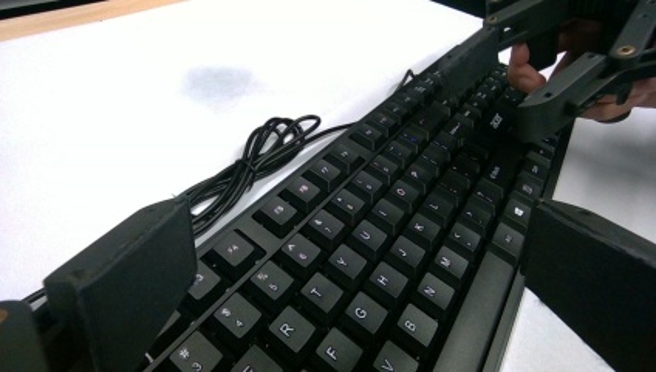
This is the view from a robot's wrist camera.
- Which lies at a shorter distance from the camera: the letter rows at pixel [364, 256] or the point at [59, 180]?
- The letter rows at pixel [364, 256]
- Guess how far the point at [432, 174] is from the lens.
- About 20 cm
- Need depth of the point at [347, 270] from the camera.
- About 15 cm
- please estimate depth for the point at [70, 202]
- About 18 cm
- Distance of the letter rows at pixel [364, 256] relative to the point at [432, 174]?
- About 7 cm
- camera to the point at [477, 341] distance pls
- About 14 cm
- Measure how far the point at [347, 270] and the point at [540, 268] are from each other.
- About 8 cm
